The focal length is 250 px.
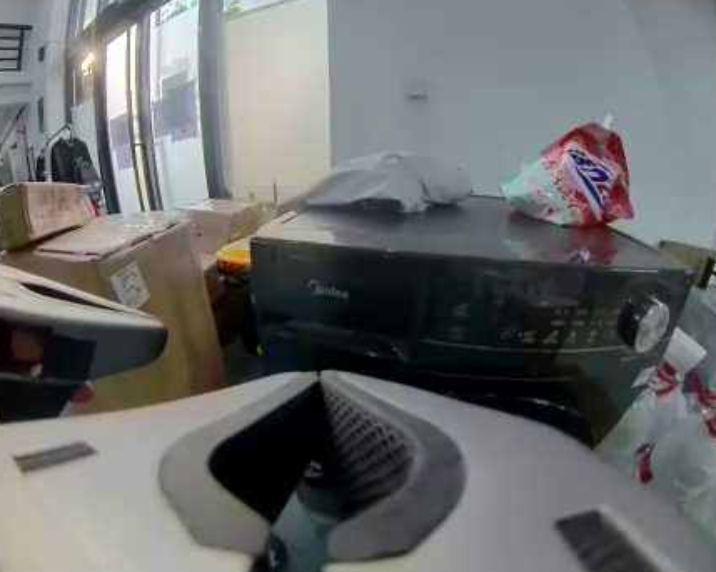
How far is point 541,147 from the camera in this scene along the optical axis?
829 mm

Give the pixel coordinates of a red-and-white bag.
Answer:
(574, 184)

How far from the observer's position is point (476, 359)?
10.26 inches

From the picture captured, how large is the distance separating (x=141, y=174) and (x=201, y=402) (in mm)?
2485

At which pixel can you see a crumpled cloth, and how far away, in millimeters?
(386, 180), 359 millimeters

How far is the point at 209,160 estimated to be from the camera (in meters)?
1.365

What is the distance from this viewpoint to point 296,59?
1.036 meters

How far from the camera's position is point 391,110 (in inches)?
34.77

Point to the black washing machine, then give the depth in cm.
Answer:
[479,297], 23.3 cm

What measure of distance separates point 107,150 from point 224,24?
1.721 meters

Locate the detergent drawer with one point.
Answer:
(336, 287)

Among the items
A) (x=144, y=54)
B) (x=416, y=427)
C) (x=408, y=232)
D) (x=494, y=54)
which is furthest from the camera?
(x=144, y=54)

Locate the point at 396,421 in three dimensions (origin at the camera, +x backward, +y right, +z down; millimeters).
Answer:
(-75, 12, 42)

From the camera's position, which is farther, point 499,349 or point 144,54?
point 144,54

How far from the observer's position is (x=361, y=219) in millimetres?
346

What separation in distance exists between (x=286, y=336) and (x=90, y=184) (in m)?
2.636

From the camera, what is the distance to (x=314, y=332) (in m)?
0.286

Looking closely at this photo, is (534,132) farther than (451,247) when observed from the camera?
Yes

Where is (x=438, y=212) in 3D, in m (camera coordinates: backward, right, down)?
(-0.400, 0.135, -0.118)

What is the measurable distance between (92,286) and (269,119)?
136.9cm

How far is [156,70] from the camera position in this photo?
111.3 centimetres
